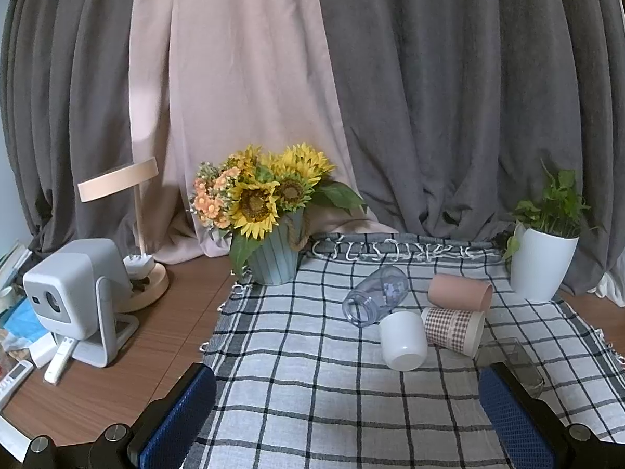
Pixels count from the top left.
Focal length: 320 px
Operator: Could you tell me whether the white cup near (404, 344) would fit into a gap 0.03 m wide? Return a boolean.
Robot: False
Operator: The checked cloth near (323, 455) to the white cup near (404, 344), how far?
Robot: Just about 0.177 m.
Operator: From the camera, how far is the white projector?
Robot: 0.341 m from the camera.
Operator: Any idea how far the white projector near (75, 288) is from the white potted plant near (543, 242)?
Robot: They're about 0.779 m apart.
